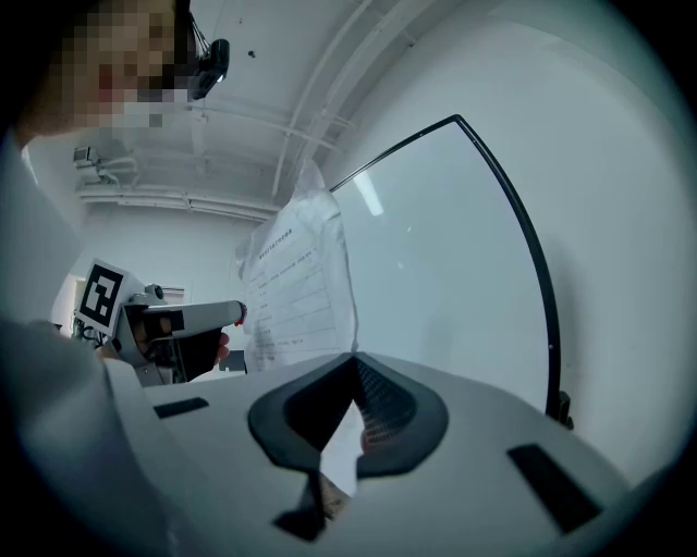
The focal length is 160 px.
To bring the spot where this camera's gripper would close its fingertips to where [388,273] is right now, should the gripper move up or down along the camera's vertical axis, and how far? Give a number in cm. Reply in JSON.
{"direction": "up", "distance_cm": 5.2}

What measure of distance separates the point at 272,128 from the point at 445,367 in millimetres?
2554

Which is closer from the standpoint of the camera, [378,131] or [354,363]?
[354,363]

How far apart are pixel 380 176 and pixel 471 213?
0.22 m

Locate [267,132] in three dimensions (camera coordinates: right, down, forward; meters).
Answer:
(-1.025, -1.752, 1.537)

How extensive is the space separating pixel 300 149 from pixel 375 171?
198.5 centimetres

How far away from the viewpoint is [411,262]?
286 millimetres

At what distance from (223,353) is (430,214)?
0.39m

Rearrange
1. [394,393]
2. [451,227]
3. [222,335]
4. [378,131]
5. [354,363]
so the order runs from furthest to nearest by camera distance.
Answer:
[378,131], [451,227], [222,335], [354,363], [394,393]

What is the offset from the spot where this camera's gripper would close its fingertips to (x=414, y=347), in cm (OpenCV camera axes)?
(12.1, 7.9, 15.7)

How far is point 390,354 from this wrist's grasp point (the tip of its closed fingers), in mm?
226

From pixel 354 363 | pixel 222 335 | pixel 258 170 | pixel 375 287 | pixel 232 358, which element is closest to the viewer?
pixel 354 363

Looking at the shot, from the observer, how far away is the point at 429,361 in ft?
0.80

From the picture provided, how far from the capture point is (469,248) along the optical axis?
22.6cm

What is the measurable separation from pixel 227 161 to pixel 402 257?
2.86 meters

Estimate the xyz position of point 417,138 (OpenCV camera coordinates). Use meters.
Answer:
(0.158, -0.313, 0.304)

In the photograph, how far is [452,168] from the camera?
24.9 centimetres

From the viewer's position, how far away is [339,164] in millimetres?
1592

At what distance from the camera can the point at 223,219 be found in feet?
6.43

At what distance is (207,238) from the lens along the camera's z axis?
1.78 meters

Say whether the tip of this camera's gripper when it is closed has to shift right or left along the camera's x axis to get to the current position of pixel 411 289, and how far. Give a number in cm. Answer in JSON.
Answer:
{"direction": "right", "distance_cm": 11.6}

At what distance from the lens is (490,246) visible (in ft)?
0.68

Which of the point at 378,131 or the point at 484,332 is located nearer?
the point at 484,332

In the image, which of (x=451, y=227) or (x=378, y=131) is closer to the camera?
(x=451, y=227)

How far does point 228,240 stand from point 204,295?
0.80 m

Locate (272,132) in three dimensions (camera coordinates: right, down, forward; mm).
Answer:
(-957, -1752, 1555)

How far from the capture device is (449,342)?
0.753ft
